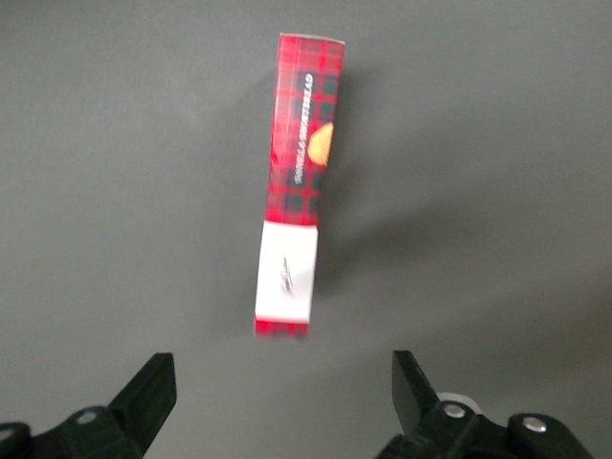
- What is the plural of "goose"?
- Geese
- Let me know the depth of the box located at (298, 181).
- 252mm
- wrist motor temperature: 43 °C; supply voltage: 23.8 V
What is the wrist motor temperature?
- The wrist motor temperature is 43 °C.
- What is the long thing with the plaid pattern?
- A slim cardboard box
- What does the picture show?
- A narrow red plaid box with a white section lies on a plain grey surface, with two black gripper fingers at the bottom edge.
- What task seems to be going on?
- Probably picking up an item
